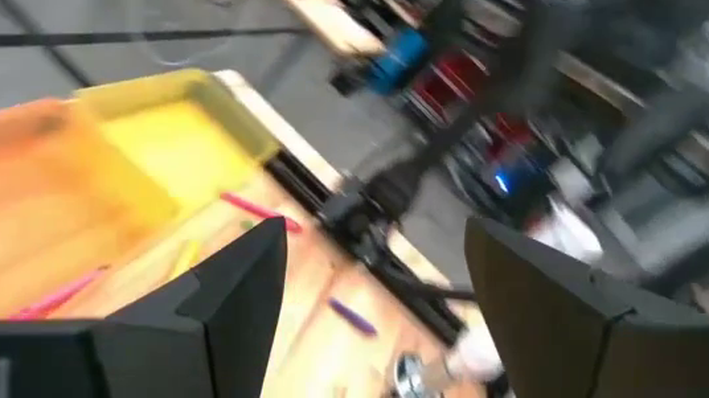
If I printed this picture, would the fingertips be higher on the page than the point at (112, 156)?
no

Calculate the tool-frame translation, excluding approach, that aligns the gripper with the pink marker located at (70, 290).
left 265 millimeters; down 193 millimeters

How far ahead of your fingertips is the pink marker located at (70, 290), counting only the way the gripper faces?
237 millimeters

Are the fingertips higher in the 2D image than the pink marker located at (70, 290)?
yes

